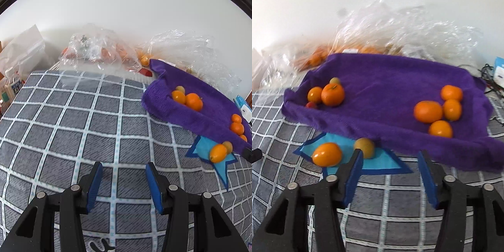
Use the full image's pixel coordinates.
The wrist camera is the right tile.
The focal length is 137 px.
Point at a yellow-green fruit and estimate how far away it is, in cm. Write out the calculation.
Location: (366, 146)
Endpoints: (357, 139), (374, 155)
Span in pixels = √((374 − 357)² + (155 − 139)²) = 23 px
True span ≈ 2.9 cm
Distance from the camera = focal length × true span ÷ span in pixels = 137 × 2.9 ÷ 23 = 17.3 cm
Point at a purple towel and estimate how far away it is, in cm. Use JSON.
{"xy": [388, 77], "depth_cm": 28.7}
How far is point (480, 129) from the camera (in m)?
0.166
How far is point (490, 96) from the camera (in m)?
0.261
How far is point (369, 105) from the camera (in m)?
0.229
